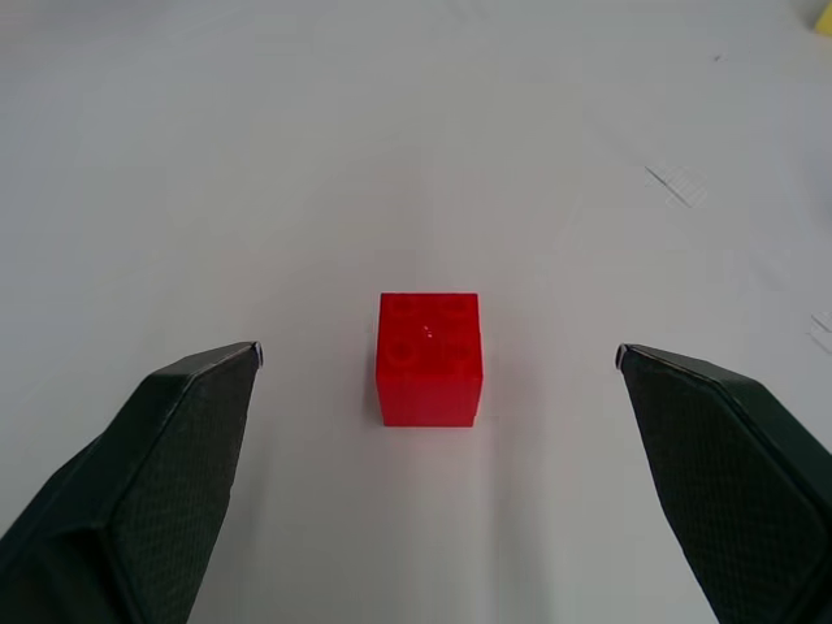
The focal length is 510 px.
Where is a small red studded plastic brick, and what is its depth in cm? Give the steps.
Location: (429, 354)
Endpoints: (376, 360), (481, 360)
Size in the image = 481 - 376 = 105 px
Actual size ≈ 2.9 cm
Distance = focal length × actual size / size in the image = 510 × 2.9 / 105 = 14.1 cm
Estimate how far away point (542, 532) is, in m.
0.15
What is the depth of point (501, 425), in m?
0.17
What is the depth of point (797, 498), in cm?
5.7
